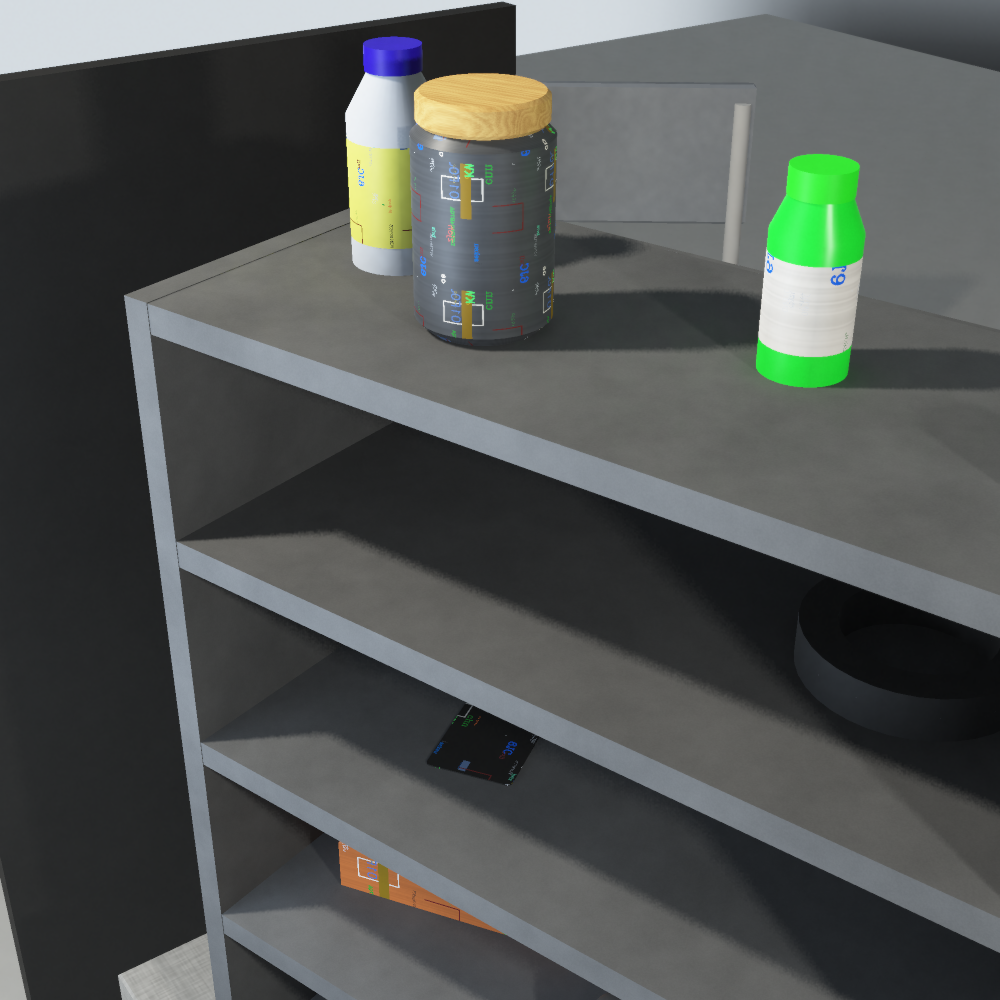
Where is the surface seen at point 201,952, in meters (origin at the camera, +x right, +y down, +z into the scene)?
(-0.229, 0.347, 1.153)

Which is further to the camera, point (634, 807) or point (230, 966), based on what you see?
point (230, 966)

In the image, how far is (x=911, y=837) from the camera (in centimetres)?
62.7

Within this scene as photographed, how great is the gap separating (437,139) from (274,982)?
2.084ft

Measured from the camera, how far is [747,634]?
75.6 cm

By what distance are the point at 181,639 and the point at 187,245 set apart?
0.458 meters

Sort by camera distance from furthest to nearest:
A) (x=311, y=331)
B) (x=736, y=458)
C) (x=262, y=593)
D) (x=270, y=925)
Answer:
(x=270, y=925) → (x=262, y=593) → (x=311, y=331) → (x=736, y=458)

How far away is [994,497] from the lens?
591 mm

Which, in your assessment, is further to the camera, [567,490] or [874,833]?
[567,490]

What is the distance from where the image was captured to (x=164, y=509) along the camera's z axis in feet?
2.711

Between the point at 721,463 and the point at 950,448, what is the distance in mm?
98

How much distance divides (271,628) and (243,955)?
242 mm

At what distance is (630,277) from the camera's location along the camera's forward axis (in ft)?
2.610

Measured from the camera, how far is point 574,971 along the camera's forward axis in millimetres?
768

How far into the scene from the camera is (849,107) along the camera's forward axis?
5.511m

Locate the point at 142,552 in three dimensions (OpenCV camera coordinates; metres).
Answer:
(-0.313, 0.046, 1.314)

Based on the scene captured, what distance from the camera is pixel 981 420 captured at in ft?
2.132
